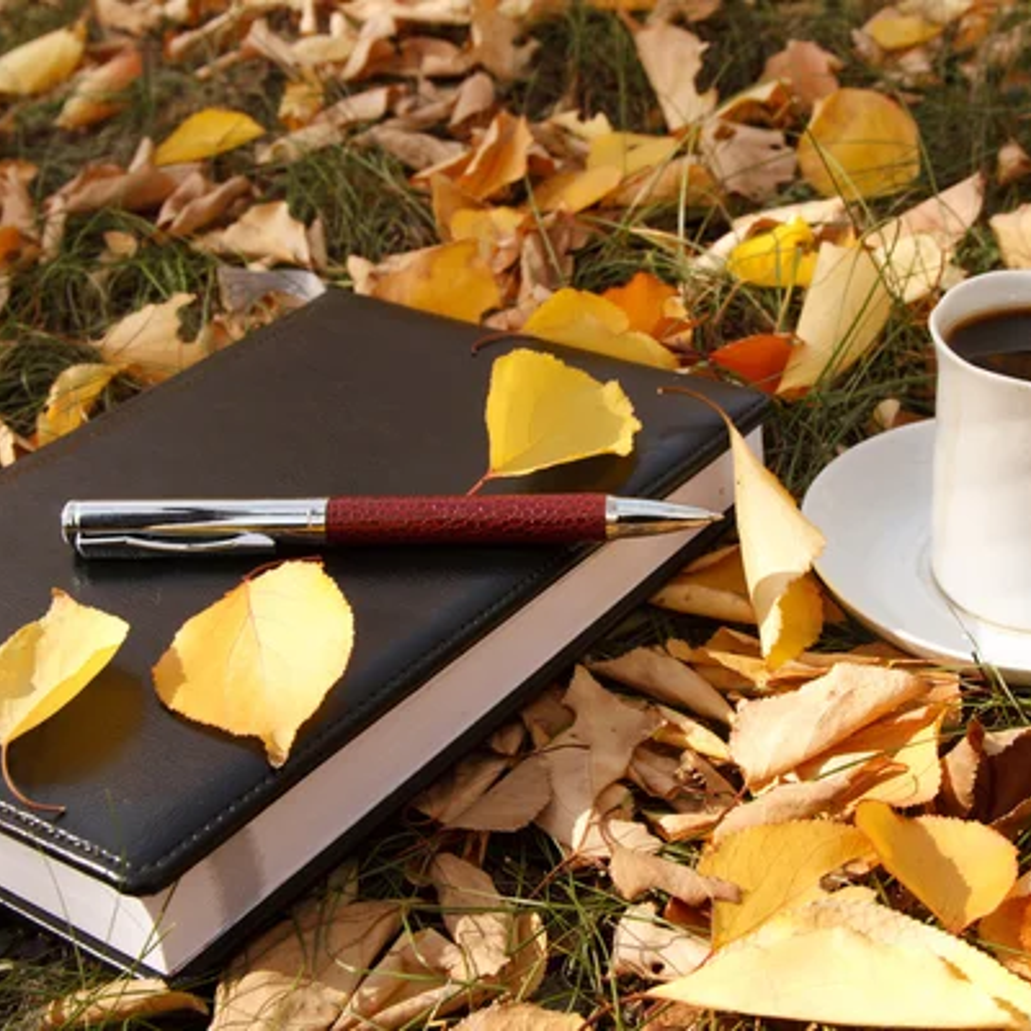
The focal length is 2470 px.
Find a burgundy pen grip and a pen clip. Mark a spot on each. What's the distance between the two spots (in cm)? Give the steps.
Burgundy pen grip: at (467, 519), depth ≈ 53.5 cm
Pen clip: at (168, 545), depth ≈ 53.9 cm
Difference in the image plane ≈ 6.6 cm
Depth difference = 53.9 - 53.5 = 0.4 cm
Straight-line distance = √(difference in the image plane² + depth difference²) = √(6.6² + 0.4²) = 6.6 cm
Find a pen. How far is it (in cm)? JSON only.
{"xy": [362, 521], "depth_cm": 53.5}
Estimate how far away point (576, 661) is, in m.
0.571
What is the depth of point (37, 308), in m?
0.754
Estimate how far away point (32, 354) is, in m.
0.731
